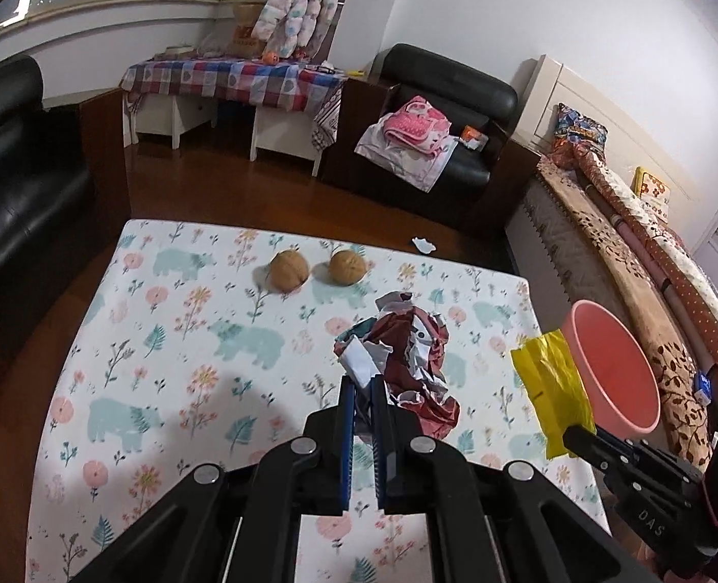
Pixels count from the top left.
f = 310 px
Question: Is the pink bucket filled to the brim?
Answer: No

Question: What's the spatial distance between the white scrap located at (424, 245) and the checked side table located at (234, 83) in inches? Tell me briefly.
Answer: ~46.6 inches

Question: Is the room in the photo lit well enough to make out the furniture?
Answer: Yes, it's well lit

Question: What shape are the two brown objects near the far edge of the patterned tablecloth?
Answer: They are roughly round, like small balls.

